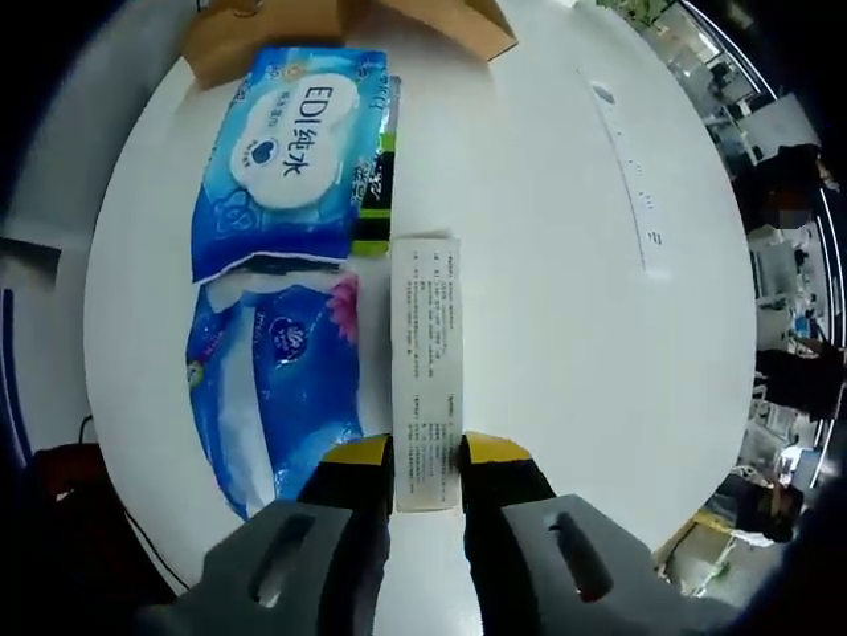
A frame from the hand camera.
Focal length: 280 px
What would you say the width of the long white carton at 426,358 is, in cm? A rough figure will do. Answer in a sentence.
The width of the long white carton at 426,358 is 3 centimeters.

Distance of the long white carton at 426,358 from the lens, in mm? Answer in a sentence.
In camera coordinates, the long white carton at 426,358 has a depth of 108 millimeters.

